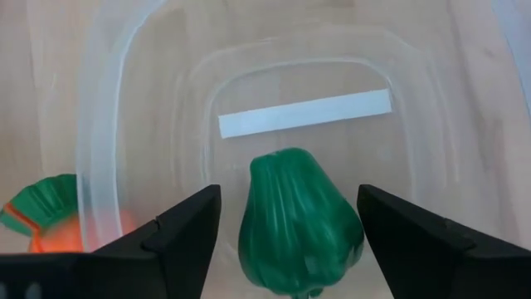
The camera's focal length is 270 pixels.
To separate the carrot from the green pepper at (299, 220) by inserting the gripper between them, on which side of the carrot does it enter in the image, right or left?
right

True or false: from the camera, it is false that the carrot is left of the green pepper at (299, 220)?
false

